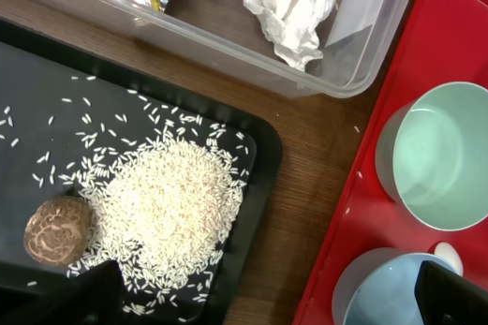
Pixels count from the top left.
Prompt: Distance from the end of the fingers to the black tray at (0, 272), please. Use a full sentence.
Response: The straight-line distance between the gripper tips and the black tray at (0, 272) is 229 millimeters.

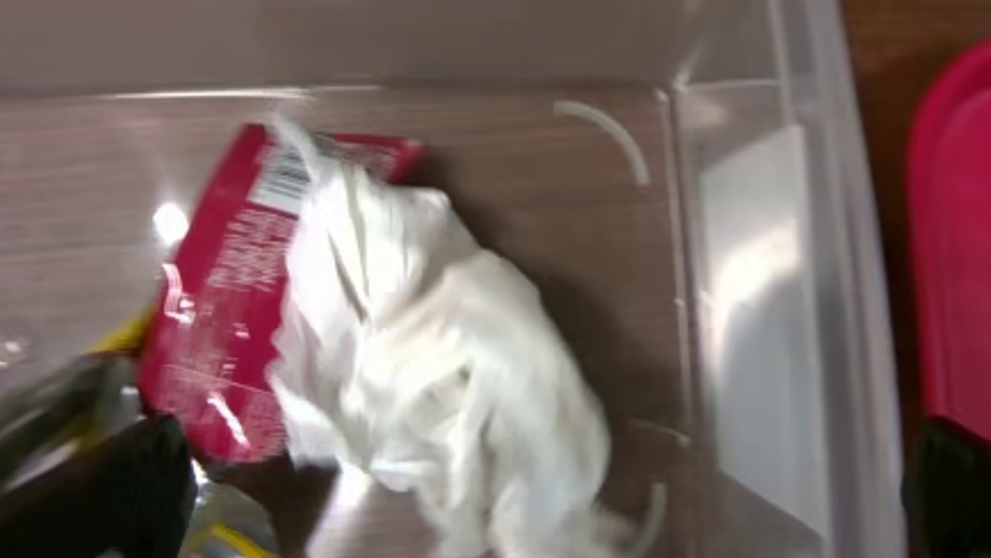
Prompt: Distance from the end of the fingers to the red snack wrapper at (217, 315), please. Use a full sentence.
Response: The straight-line distance between the gripper tips and the red snack wrapper at (217, 315) is 118 millimeters.

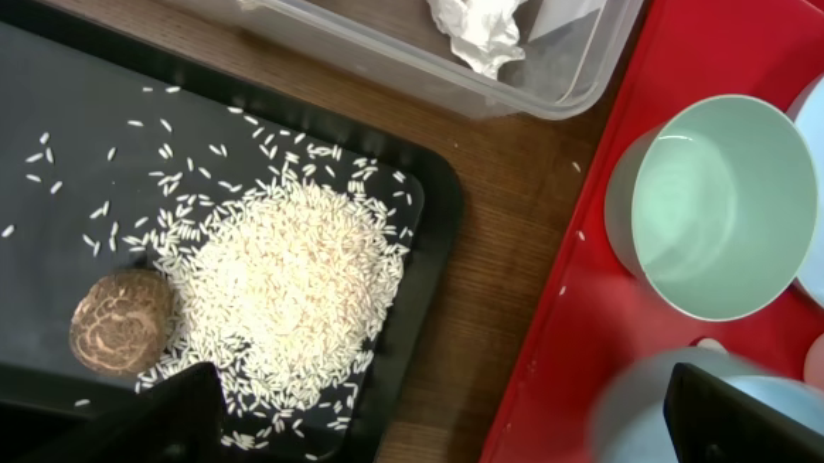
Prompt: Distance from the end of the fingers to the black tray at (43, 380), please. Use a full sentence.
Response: The straight-line distance between the gripper tips and the black tray at (43, 380) is 225 millimeters.

